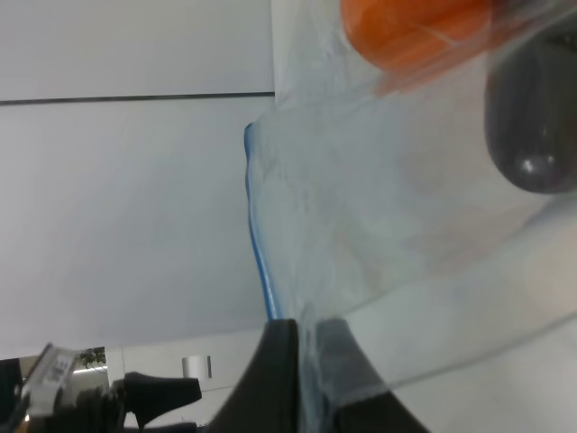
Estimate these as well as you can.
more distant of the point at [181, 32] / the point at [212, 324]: point at [212, 324]
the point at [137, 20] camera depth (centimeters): 63.7
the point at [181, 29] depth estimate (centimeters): 64.7
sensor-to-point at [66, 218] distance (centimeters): 71.7
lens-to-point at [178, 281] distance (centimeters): 77.8
